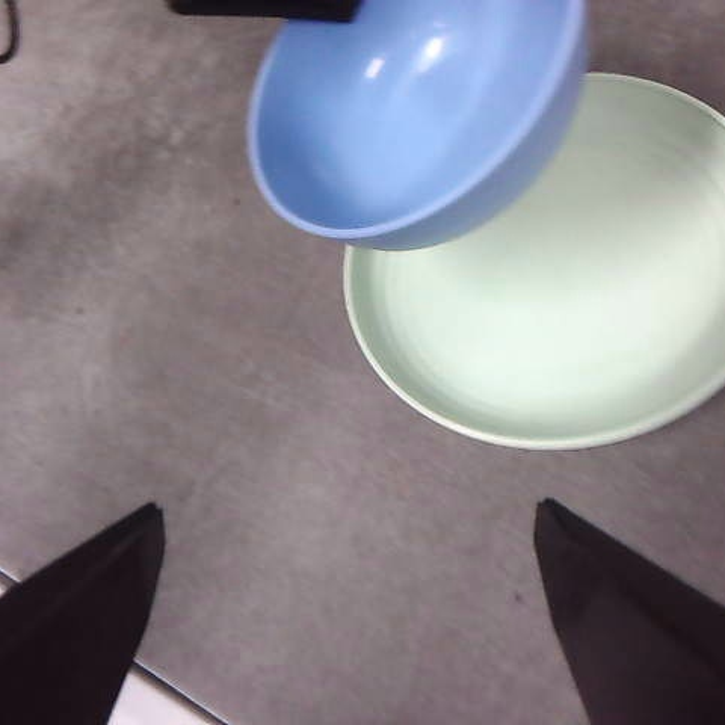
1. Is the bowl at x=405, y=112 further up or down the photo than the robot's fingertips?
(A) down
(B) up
B
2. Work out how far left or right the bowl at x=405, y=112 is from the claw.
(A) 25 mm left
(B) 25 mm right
B
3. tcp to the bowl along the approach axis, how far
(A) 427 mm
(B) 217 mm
B
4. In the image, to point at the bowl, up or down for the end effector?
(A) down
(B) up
B
